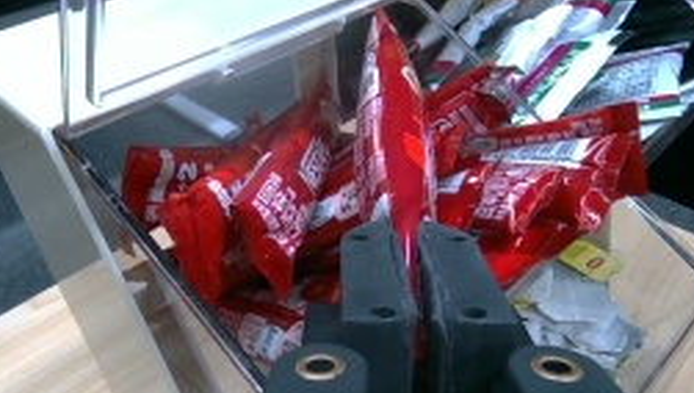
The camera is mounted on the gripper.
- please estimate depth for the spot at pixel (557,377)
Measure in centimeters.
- 6.8 cm
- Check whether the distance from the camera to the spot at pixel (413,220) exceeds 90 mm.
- yes
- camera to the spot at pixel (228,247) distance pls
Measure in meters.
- 0.147 m
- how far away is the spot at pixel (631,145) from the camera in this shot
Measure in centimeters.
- 16.4 cm
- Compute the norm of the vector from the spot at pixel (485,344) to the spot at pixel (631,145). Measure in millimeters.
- 111 mm
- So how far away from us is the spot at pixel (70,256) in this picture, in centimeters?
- 17.6 cm
